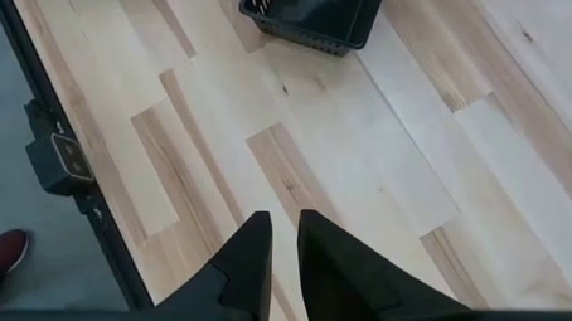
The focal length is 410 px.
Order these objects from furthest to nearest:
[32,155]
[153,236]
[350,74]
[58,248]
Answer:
[58,248], [350,74], [153,236], [32,155]

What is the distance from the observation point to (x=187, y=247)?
1.182ft

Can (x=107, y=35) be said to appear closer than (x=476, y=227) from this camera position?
No

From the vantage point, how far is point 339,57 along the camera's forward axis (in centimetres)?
39.6

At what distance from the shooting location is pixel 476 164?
379mm

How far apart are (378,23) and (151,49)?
222 mm

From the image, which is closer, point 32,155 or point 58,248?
point 32,155

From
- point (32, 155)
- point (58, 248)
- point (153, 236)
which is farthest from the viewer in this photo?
point (58, 248)

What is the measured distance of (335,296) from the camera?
7.5 cm

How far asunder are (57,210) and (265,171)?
1092 mm

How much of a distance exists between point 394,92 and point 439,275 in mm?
165

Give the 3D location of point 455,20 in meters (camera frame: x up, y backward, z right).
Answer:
(0.133, -0.404, 0.160)

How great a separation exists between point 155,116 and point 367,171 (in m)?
0.203

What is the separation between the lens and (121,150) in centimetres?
37.6

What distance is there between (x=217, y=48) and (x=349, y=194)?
188 mm

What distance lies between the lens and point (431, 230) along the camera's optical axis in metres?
0.367

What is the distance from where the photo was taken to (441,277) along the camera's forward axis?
36.0cm

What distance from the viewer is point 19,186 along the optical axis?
4.001 ft

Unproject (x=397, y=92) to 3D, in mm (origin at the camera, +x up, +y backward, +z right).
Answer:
(63, -390, 102)

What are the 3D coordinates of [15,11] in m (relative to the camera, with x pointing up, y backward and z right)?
(0.156, -0.401, -0.283)

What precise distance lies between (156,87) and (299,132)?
0.144 meters

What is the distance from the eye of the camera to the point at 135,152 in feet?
1.232

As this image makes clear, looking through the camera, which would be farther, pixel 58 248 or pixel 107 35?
pixel 58 248
